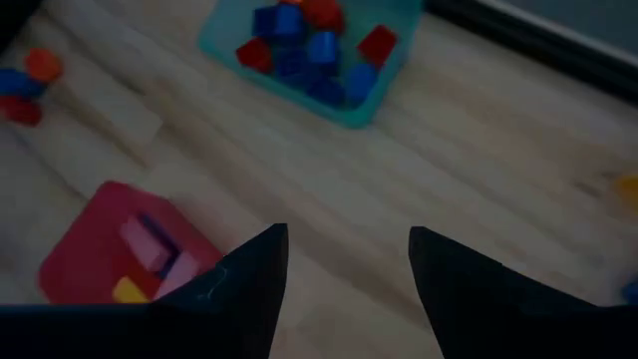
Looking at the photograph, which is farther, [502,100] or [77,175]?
[77,175]

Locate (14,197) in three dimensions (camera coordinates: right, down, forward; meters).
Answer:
(-0.403, 0.022, 0.419)

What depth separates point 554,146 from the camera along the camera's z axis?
0.932ft

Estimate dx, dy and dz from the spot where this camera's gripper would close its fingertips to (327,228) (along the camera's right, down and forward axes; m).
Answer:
(-0.005, 0.028, 0.209)

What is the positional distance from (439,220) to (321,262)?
11.7 centimetres

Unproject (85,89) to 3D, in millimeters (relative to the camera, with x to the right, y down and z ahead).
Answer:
(-313, -122, 423)

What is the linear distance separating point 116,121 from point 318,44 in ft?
0.90

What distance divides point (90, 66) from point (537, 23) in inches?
20.69

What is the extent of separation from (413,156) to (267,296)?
0.845 feet

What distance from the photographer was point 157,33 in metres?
0.41

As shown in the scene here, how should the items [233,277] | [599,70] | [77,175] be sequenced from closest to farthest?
[233,277] → [599,70] → [77,175]

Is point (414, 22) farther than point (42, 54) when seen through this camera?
No

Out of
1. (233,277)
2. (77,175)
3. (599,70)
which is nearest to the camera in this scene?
(233,277)

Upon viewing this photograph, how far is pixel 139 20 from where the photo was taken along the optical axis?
42.2 centimetres

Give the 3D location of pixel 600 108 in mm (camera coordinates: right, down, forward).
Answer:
(244, -64, 281)

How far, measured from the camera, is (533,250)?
0.27 metres

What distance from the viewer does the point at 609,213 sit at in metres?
0.27

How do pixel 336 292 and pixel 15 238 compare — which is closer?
pixel 336 292

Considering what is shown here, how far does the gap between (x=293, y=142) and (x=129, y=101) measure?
0.750ft

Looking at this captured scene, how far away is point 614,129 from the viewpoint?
0.903 feet

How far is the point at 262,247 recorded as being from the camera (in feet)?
0.28

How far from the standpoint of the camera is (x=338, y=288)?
12.04 inches

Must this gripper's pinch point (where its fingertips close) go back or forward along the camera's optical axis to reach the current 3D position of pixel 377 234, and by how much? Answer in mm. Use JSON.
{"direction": "forward", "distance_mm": 197}

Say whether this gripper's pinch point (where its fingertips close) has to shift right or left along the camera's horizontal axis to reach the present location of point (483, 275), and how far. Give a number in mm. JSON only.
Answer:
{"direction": "right", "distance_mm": 24}

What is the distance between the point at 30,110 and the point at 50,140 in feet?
0.15

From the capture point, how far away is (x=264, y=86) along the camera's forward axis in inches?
13.42

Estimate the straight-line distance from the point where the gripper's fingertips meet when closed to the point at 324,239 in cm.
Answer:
21.2
